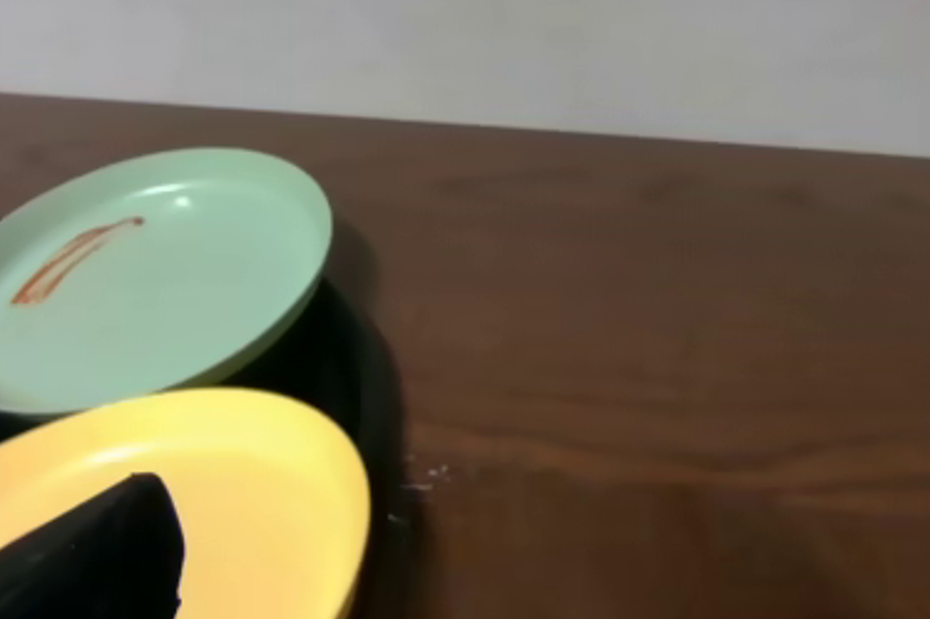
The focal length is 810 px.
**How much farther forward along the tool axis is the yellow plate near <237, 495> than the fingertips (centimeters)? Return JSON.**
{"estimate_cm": 15.2}

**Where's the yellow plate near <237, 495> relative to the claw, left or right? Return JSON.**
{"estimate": "left"}

